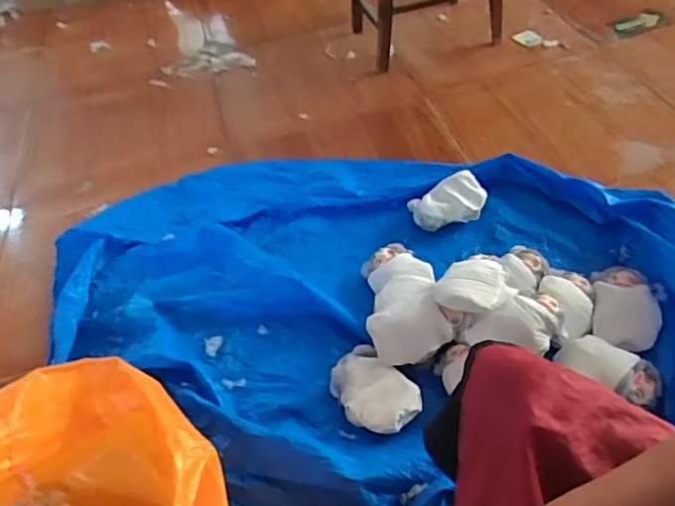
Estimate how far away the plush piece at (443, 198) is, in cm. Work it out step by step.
Edge pixels: (415, 224), (484, 188)
Physical span ≈ 18.6 cm
Span in the image = sqrt((484 - 415)^2 + (224 - 188)^2) = 78 px
Focal length ≈ 590 px
Distance = focal length * physical span / span in the image = 590 * 18.6 / 78 = 140.7 cm
